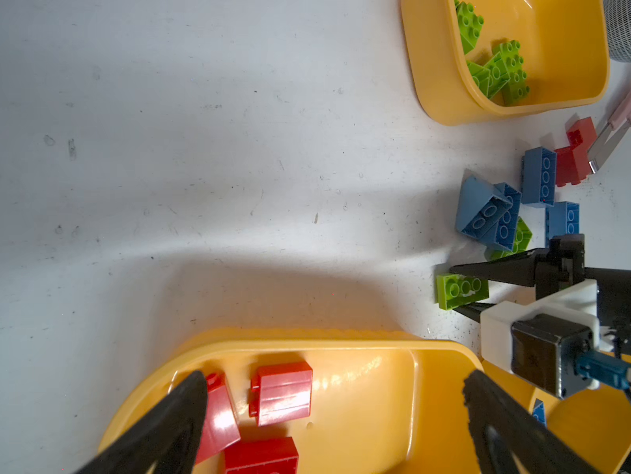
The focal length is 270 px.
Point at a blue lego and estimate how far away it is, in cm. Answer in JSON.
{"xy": [540, 158], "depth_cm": 31.5}
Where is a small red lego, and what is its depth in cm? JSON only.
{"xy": [280, 384], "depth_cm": 18.7}
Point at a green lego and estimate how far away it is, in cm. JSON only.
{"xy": [459, 290], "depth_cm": 26.7}
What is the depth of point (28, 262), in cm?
14.9
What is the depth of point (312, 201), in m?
0.219
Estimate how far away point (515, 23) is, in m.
0.329
